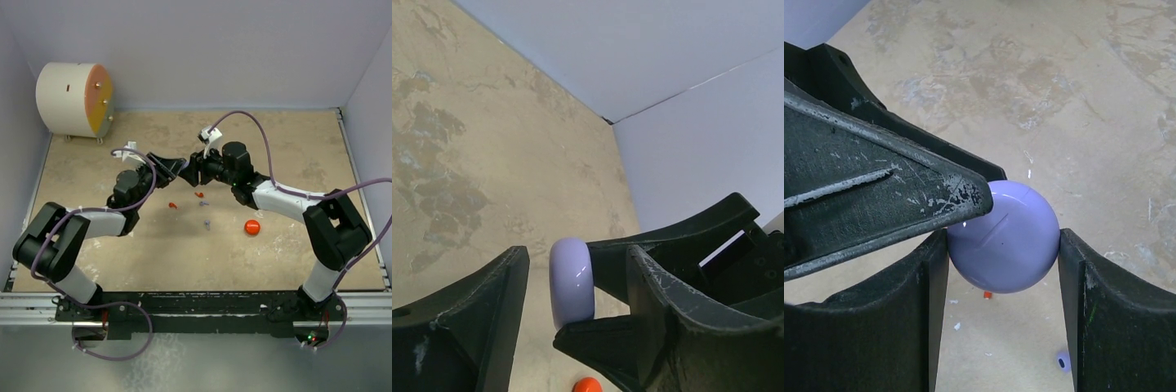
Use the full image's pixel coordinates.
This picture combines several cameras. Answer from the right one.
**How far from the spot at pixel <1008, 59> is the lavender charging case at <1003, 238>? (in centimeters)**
30.7 cm

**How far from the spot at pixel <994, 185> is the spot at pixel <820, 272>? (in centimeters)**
31.1 cm

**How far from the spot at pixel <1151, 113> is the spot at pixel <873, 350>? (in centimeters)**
31.1 cm

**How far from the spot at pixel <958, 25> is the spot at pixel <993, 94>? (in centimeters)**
13.6 cm

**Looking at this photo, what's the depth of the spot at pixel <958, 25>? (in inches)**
17.1 in

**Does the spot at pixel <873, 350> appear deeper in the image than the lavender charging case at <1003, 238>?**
no

